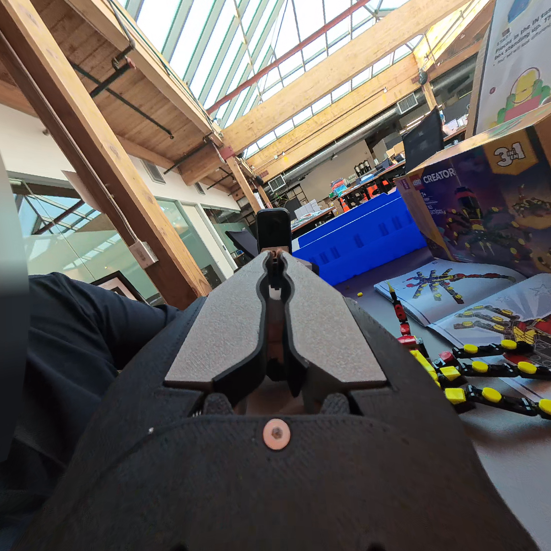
Out of point <448, 250> and point <449, 451>, which one is the farther away?
Answer: Point <448, 250>.
From the camera's point of view, which is nearer: point <467, 372> or point <215, 131>?
Answer: Point <467, 372>.
What's the camera's distance to point <105, 229>?
Answer: About 2782 mm.
